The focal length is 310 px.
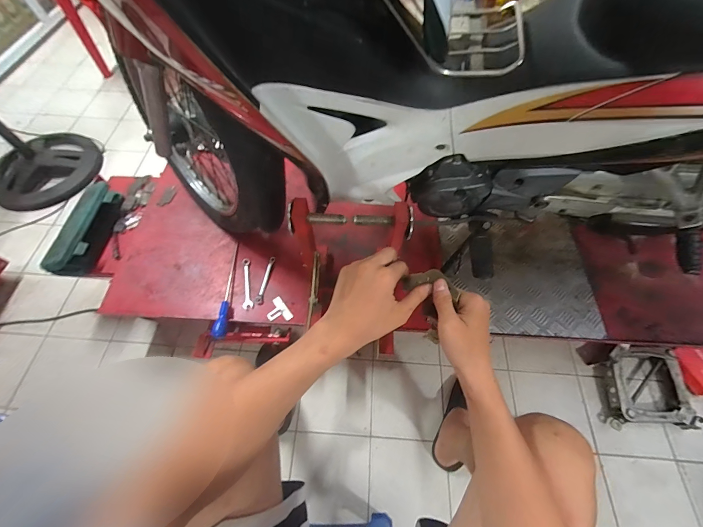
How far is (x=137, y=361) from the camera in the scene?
90.2 centimetres

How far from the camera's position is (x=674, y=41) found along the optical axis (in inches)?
12.89

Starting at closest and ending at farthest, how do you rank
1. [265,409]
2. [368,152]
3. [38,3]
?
[265,409] < [368,152] < [38,3]

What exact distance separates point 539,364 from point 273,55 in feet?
3.282

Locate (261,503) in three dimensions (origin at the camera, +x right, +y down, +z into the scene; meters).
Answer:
(-0.107, 0.285, 0.366)

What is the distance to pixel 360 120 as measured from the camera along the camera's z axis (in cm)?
49.4

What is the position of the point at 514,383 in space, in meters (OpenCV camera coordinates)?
(0.467, 0.343, 0.883)

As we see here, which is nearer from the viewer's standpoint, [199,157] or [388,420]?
[199,157]

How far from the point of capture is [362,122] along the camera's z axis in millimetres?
500

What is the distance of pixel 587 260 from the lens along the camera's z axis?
2.912 feet

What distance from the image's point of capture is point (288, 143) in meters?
0.417

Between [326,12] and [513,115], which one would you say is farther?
[513,115]

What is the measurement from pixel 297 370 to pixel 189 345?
26.88 inches

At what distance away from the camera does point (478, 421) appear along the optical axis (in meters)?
0.331

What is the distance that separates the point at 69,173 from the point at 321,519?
1.349 meters

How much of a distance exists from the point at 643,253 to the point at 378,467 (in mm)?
965

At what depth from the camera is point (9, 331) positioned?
86.4 cm

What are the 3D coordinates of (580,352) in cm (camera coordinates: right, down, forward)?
(68.9, 26.9, 92.7)

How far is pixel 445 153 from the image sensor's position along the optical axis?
544 mm

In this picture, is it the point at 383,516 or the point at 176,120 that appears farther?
the point at 383,516

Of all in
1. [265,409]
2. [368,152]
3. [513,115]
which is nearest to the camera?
[265,409]

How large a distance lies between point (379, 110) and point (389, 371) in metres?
0.692

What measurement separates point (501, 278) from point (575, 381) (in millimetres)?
374
